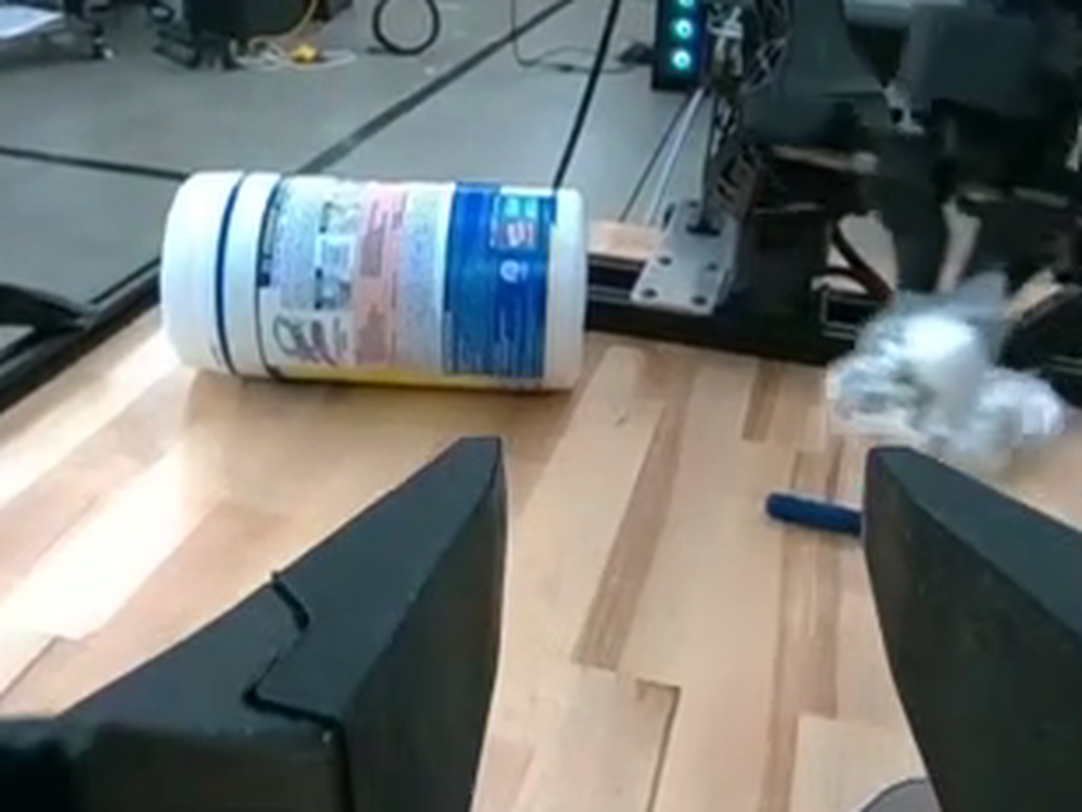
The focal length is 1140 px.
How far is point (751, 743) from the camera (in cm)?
39.9
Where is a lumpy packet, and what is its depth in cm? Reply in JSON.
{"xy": [947, 372], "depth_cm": 40.3}
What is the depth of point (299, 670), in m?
0.064
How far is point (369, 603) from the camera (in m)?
0.072
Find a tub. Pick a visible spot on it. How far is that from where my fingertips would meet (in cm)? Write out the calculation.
Where the fingertips would meet: at (689, 488), depth ≈ 11.0 cm
Tub: at (372, 281), depth ≈ 55.7 cm
Forward = object depth − fingertip depth = 55.7 − 11.0 = 44.7 cm
Right of the fingertips ≈ -11.4 cm
Down from the fingertips ≈ -2.3 cm
Total distance = √(forward² + right² + down²) = √(44.7² + (-11.4)² + (-2.3)²) = 46.2 cm
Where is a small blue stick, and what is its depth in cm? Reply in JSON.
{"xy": [814, 509], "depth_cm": 51.9}
